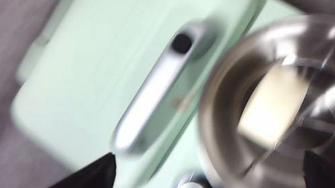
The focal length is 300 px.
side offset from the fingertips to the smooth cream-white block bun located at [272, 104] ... 4.7 centimeters to the right
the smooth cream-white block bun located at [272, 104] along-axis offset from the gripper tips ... 10.7 centimeters
